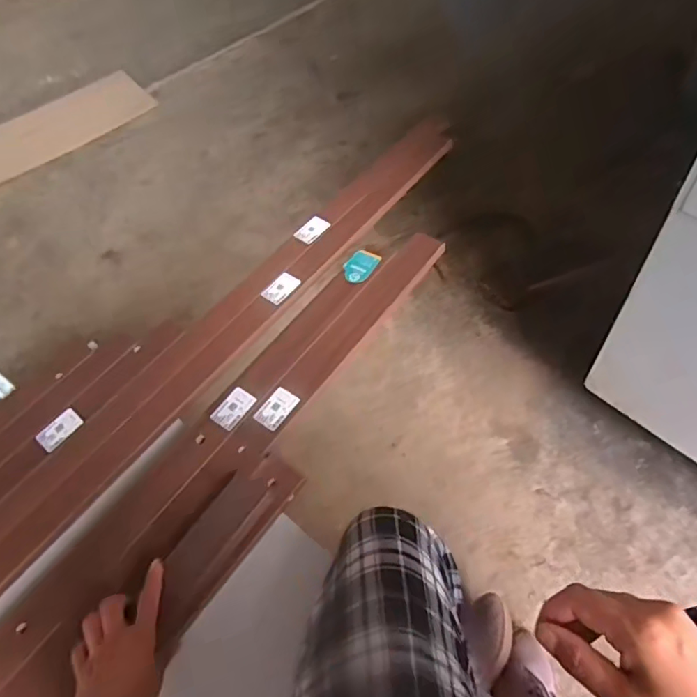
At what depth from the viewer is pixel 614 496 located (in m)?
1.057

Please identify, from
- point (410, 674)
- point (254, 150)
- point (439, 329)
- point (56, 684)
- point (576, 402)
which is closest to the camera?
point (410, 674)

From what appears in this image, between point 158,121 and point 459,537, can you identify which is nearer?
point 459,537

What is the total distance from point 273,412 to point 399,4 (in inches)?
78.19

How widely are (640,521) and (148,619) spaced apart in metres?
0.919

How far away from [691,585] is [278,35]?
7.760ft

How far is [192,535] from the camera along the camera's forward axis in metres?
0.621

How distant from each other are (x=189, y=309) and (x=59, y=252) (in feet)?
1.542

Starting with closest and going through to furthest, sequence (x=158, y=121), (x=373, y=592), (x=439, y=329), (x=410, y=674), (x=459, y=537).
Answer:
(x=410, y=674) → (x=373, y=592) → (x=459, y=537) → (x=439, y=329) → (x=158, y=121)

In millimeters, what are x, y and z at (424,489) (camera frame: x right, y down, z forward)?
(156, 291, 1073)

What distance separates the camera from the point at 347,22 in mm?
2161

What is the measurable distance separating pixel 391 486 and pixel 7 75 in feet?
6.820

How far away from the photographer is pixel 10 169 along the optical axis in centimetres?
180.6

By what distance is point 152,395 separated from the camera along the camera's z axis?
0.796 m

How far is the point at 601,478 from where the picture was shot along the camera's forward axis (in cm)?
108.2

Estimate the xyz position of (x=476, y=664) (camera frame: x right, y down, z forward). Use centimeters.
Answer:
(20.3, 50.2, 82.7)

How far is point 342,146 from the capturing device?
1.797 m

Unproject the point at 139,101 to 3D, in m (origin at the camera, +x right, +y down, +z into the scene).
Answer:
(-0.769, -0.907, 1.910)

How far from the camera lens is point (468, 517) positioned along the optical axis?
1025 mm

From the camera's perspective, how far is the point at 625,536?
1010 mm

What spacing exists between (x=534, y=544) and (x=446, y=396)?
362 mm

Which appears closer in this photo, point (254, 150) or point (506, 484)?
point (506, 484)

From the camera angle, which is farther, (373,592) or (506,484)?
(506,484)
